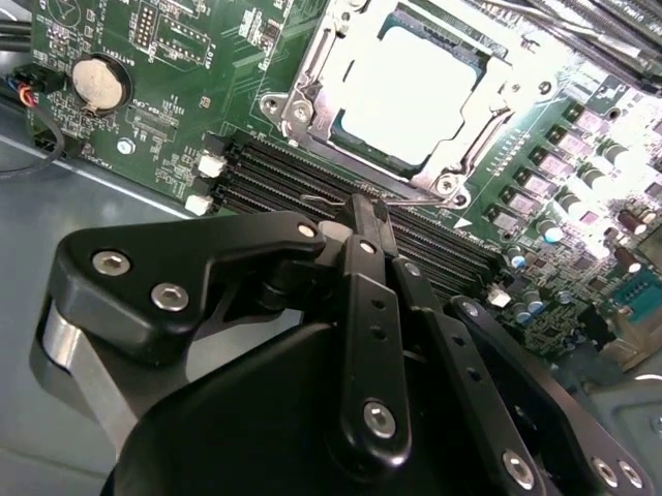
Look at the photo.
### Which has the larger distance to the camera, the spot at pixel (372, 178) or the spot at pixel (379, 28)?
The spot at pixel (372, 178).

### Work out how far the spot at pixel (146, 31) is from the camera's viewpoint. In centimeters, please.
15.7 cm.

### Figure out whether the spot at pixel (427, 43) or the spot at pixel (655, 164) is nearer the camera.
The spot at pixel (427, 43).

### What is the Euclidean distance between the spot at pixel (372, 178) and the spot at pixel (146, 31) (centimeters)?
10.8 cm.

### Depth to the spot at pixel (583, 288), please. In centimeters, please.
21.2 cm.

